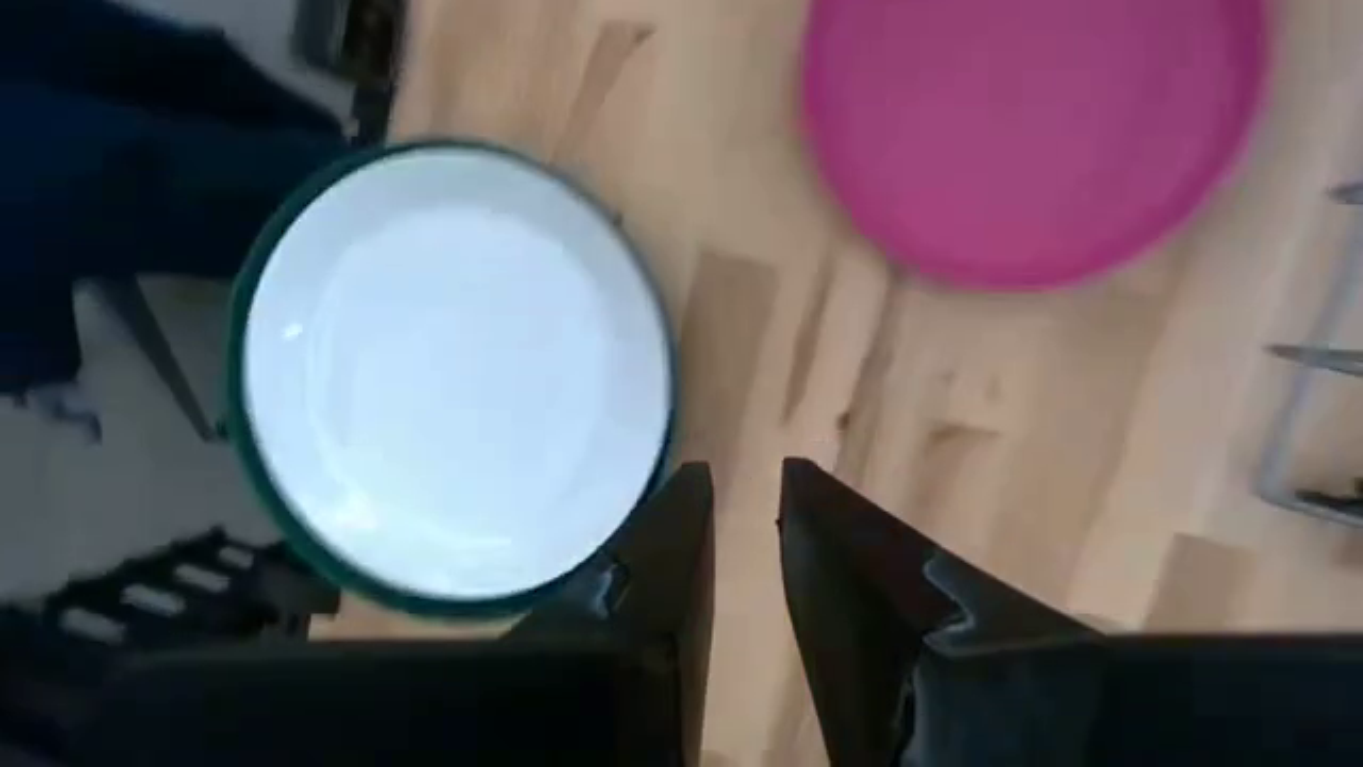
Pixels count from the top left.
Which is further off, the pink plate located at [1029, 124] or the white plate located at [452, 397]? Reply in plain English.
In this photo, of the pink plate located at [1029, 124] and the white plate located at [452, 397], the more distant one is the white plate.

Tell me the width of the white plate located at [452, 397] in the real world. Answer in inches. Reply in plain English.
The white plate located at [452, 397] measures 9.3 in across.

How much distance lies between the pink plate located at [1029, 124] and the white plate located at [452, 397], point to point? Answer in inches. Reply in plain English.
Measured in 3D, the distance from the pink plate located at [1029, 124] to the white plate located at [452, 397] is 13.0 in.

